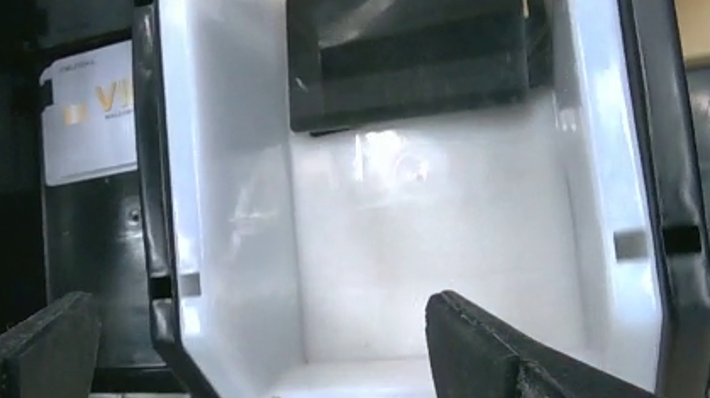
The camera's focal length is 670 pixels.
From where this photo was taken, how far away is the black card (centimeters)?

23.4 centimeters.

Measure the sideways offset of the black card from the jaws. Give it in centimeters.

6.0 centimeters right.

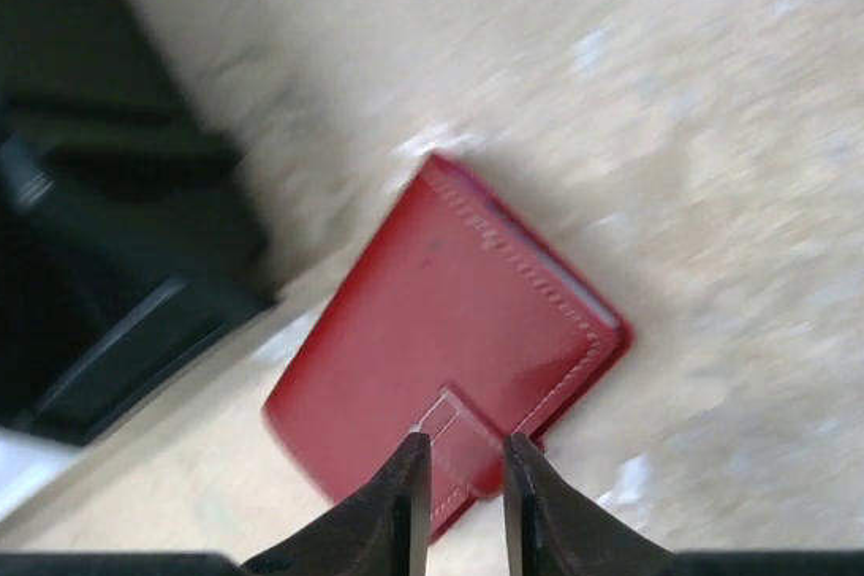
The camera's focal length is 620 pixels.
From where this photo was taken, how far away is the small red folding card holder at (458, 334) (centimeters)?

17.0 centimeters.

Measure the sideways offset of the small red folding card holder from the jaws. Give it in centimeters.

0.2 centimeters left.

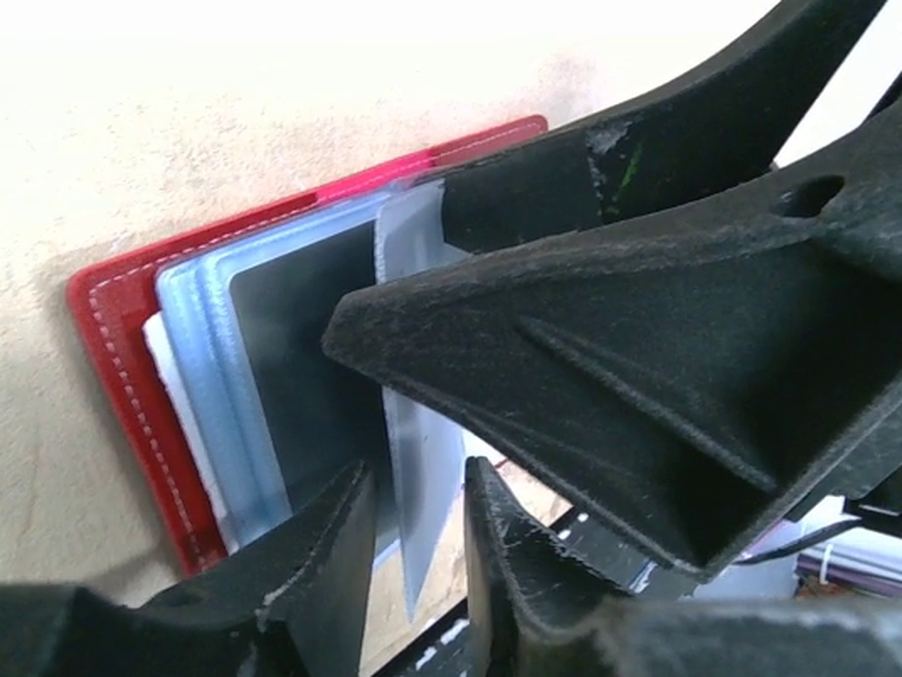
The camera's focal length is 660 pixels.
From where this photo was taken, how far away is the red card holder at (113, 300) (centimeters)?

11.6 centimeters.

Measure the sideways offset of the red card holder from the jaws. Give it in centimeters.

5.3 centimeters left.

